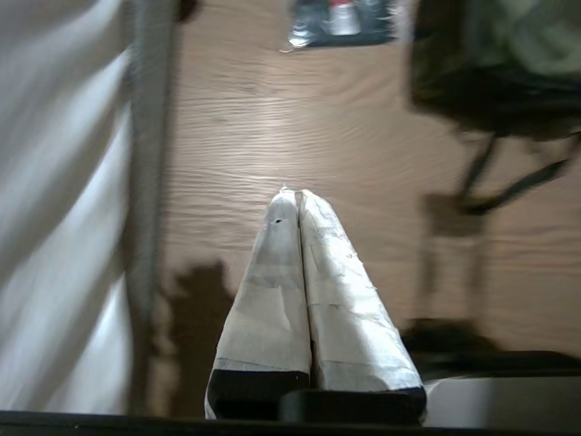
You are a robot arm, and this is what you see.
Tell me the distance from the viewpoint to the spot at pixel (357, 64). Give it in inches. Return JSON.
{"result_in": 26.6}

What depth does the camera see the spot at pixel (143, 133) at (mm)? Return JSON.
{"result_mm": 364}

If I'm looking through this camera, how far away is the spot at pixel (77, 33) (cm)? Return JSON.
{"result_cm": 23.3}

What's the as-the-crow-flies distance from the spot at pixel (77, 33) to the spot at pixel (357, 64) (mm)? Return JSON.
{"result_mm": 525}

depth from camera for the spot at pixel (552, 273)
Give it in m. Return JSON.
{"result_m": 0.735}

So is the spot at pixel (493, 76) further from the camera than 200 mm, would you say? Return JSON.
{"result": true}

